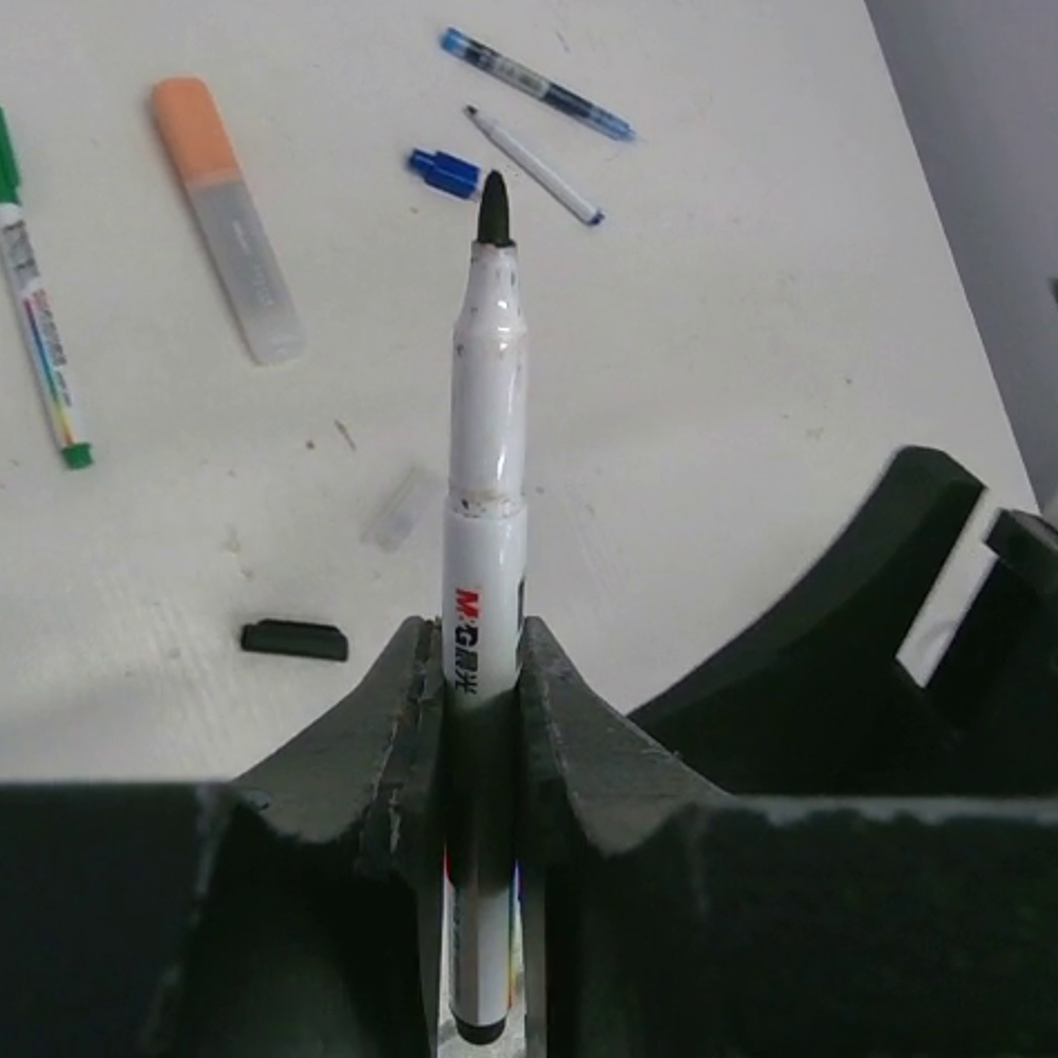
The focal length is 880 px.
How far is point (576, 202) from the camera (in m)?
0.450
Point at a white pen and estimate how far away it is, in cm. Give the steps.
Pixel: (505, 141)
Endpoints: (465, 107), (599, 222)
Span in pixels = √((599 − 465)² + (222 − 107)²) = 177 px
Actual span ≈ 8.8 cm
Depth = focal length × actual span / span in pixels = 880 × 8.8 / 177 = 43.8 cm
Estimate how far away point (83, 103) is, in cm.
34.4
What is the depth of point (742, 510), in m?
0.478
